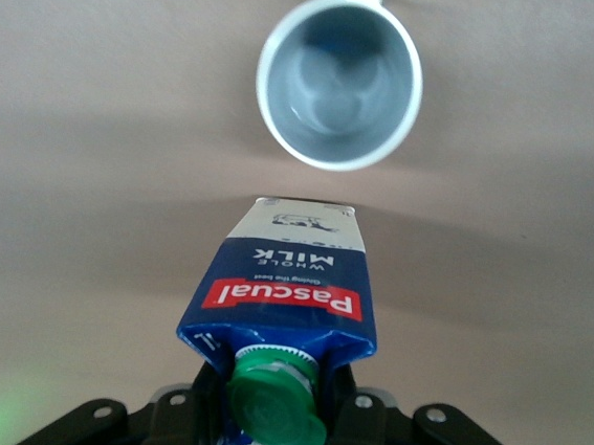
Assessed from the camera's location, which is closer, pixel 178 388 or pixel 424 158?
pixel 178 388

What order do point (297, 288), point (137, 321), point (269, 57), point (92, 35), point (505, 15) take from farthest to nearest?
1. point (137, 321)
2. point (92, 35)
3. point (505, 15)
4. point (269, 57)
5. point (297, 288)

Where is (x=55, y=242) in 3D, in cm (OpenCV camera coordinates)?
(-21.3, 1.8, 35.8)

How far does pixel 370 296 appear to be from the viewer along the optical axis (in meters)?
0.153

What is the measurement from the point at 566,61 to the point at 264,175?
0.226m

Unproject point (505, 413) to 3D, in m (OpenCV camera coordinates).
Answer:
(0.196, 0.179, 0.371)

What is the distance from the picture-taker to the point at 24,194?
346 millimetres

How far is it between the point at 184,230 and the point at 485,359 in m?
0.286

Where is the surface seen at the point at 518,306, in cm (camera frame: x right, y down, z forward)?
(18.5, 7.0, 33.3)

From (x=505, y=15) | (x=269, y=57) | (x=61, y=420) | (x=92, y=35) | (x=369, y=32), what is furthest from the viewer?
(x=92, y=35)

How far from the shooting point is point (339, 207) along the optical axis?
0.306 m

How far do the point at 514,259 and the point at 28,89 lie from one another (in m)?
0.403

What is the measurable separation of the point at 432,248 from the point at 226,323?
0.773ft

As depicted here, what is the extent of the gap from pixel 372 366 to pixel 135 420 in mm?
291

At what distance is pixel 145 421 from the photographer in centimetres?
11.3

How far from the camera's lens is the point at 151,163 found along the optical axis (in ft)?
1.067

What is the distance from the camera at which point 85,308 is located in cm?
37.9

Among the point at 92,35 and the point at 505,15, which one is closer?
the point at 505,15

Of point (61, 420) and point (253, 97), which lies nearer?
point (61, 420)

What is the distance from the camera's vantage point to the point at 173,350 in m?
0.385

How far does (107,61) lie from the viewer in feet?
0.991

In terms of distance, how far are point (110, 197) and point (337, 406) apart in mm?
285

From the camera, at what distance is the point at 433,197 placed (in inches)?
12.21
